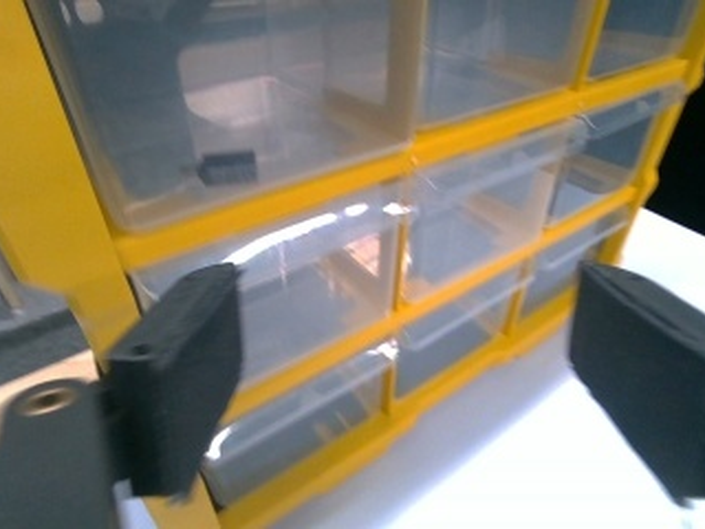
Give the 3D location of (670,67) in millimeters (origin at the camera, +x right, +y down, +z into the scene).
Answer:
(206, -128, 305)

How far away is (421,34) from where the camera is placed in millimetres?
173

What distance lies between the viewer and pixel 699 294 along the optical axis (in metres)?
0.45

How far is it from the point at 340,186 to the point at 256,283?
0.05 m

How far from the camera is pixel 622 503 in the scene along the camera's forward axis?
29.4 cm

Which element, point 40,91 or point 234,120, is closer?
point 40,91

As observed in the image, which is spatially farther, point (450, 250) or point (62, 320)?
point (62, 320)

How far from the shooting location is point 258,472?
26.4 centimetres

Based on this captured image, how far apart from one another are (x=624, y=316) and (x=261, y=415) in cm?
17.9

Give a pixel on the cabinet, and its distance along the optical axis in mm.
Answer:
(31,166), 111 mm

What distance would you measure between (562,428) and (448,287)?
0.15 metres

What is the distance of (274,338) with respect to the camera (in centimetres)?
20.8

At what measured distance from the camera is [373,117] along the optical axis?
0.580ft

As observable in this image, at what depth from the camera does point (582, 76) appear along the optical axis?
0.25 meters

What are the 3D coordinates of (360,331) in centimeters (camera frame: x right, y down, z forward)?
(0.4, 3.4, 24.3)

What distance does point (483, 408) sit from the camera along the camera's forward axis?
347 mm

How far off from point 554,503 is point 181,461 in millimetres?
293

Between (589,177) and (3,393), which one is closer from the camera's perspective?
(589,177)
